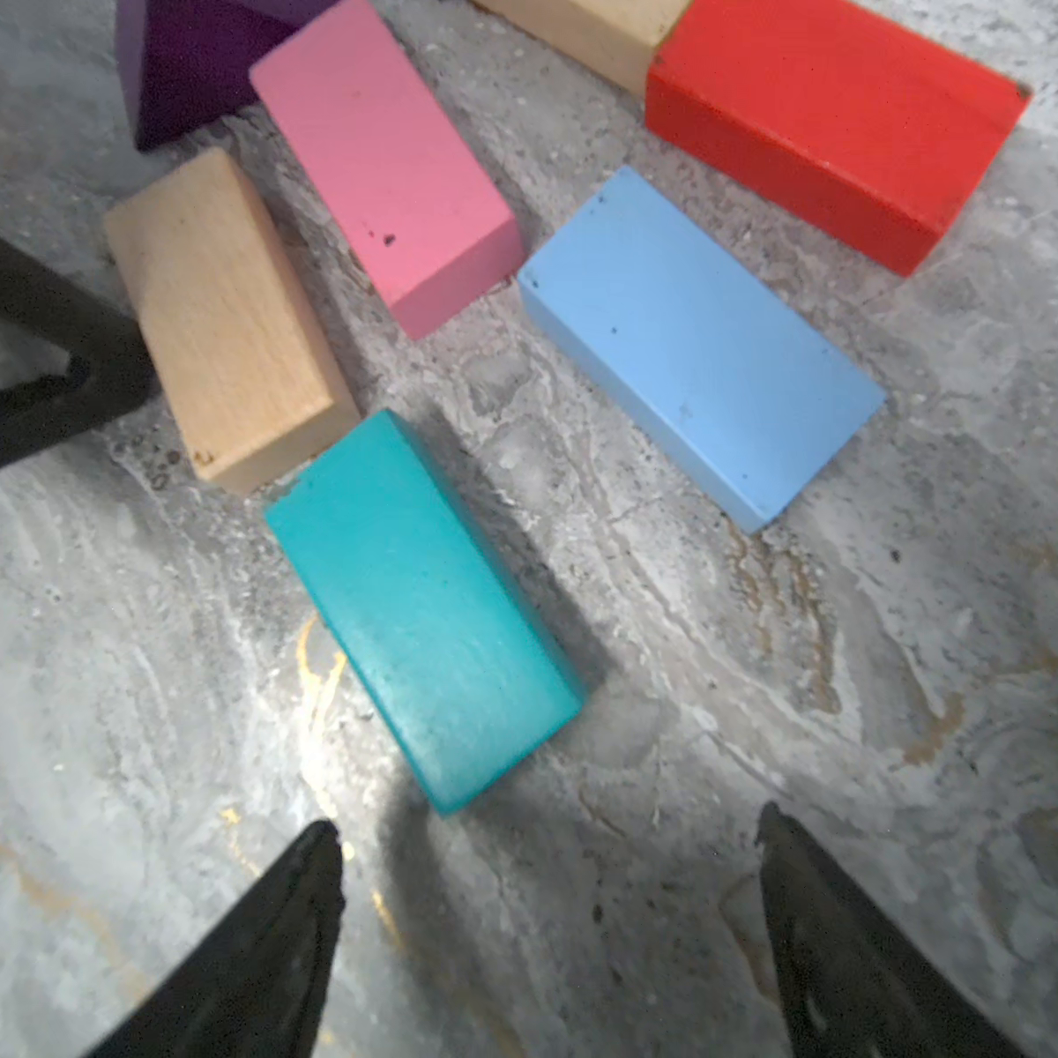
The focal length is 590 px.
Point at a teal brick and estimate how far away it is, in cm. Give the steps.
Position in the image: (422, 604)
Edge pixels: (317, 459), (520, 762)
Span in the image = sqrt((520 - 317)^2 + (762 - 459)^2) = 365 px
True span ≈ 5.9 cm
Depth = focal length * true span / span in the image = 590 * 5.9 / 365 = 9.5 cm
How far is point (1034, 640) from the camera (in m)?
0.101
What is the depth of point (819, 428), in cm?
9.7
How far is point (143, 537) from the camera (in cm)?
12.1
